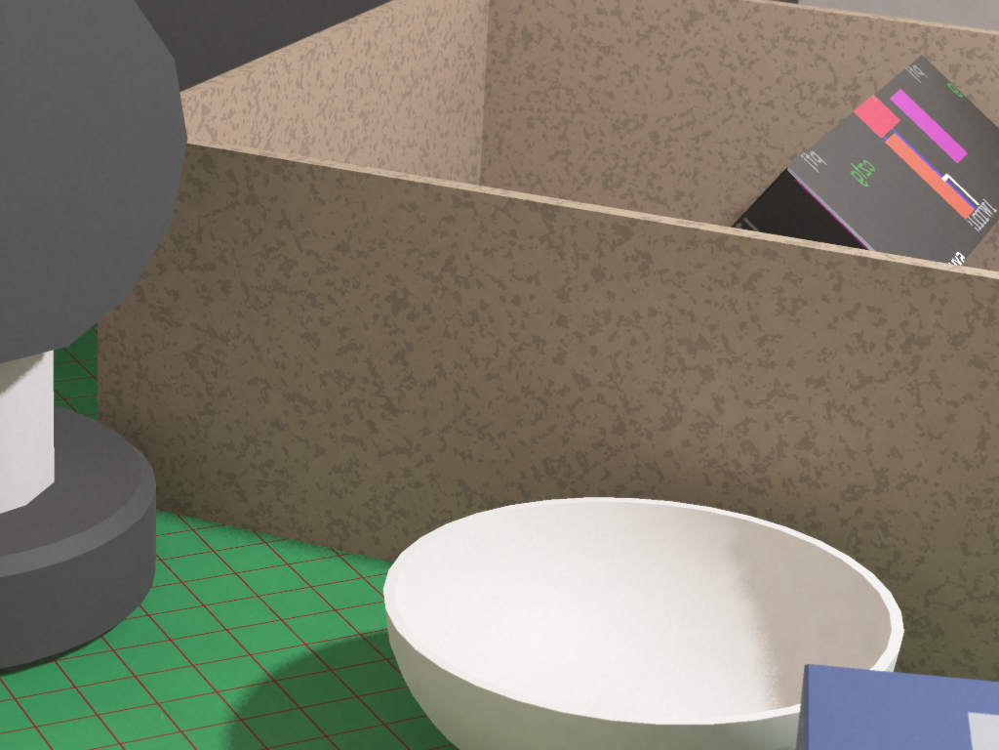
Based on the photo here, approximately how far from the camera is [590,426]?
744 millimetres

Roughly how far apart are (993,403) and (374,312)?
0.183m

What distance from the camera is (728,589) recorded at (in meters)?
0.716

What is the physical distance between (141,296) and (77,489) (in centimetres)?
7.9

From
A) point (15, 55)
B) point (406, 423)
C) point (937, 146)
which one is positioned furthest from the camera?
point (937, 146)

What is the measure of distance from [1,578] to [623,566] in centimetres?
17.0

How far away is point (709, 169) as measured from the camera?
40.26 inches

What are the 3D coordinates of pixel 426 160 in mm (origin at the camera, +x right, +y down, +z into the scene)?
(-28, -83, 1006)

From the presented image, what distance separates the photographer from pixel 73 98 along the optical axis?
2.210ft

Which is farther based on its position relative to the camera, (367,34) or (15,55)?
(367,34)

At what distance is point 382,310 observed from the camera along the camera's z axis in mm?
759

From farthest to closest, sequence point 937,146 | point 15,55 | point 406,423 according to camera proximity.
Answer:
1. point 937,146
2. point 406,423
3. point 15,55

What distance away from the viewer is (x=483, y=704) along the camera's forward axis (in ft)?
2.012

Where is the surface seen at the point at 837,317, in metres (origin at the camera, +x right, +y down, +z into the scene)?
(0.092, -0.016, 0.705)

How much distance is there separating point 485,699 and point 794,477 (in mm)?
149

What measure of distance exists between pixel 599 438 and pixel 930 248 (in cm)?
14.6

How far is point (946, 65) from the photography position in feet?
3.193

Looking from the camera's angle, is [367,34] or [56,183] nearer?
[56,183]

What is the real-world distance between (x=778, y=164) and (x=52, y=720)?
436 millimetres

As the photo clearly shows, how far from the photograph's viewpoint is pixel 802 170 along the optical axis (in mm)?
802

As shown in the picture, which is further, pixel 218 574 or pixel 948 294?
pixel 218 574

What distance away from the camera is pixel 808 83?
99.6cm

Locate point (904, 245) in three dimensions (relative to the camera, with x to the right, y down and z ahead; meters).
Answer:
(0.127, -0.041, 0.812)
